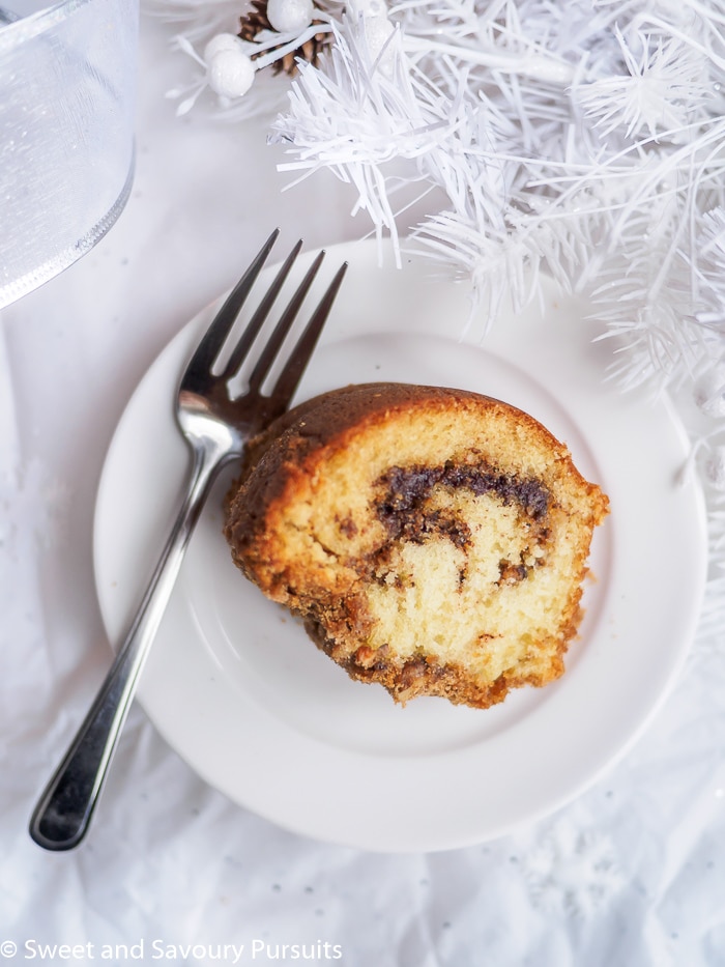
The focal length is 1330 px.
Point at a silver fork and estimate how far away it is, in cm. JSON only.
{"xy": [208, 453], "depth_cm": 36.2}
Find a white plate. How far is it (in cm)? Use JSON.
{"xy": [347, 724], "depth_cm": 37.0}
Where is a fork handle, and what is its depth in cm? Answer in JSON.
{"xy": [117, 690], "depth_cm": 35.7}
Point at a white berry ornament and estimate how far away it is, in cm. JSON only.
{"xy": [228, 66], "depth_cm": 35.0}
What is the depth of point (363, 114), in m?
0.322
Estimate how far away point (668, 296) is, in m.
0.343
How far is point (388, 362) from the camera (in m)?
0.373
